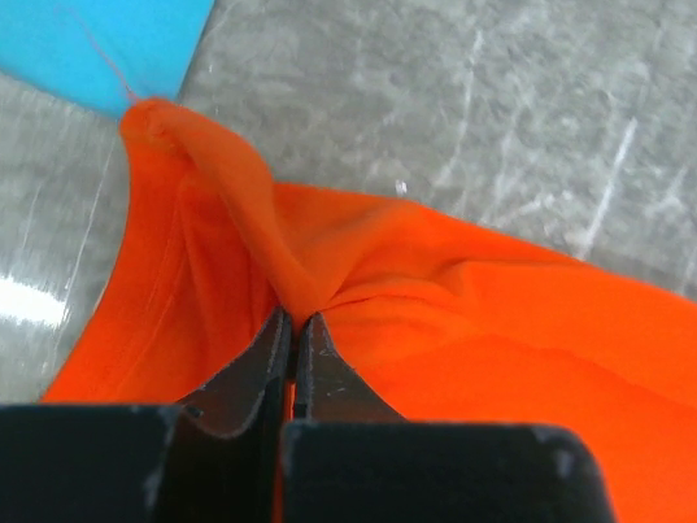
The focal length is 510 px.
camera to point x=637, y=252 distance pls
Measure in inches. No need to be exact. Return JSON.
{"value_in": 14}
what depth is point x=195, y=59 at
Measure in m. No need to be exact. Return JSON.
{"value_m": 0.22}
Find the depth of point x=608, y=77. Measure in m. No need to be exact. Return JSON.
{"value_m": 0.32}
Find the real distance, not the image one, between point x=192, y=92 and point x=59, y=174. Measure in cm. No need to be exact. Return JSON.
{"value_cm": 7}
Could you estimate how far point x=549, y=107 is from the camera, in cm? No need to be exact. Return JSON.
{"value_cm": 30}
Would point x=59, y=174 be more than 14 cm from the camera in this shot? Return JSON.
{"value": true}
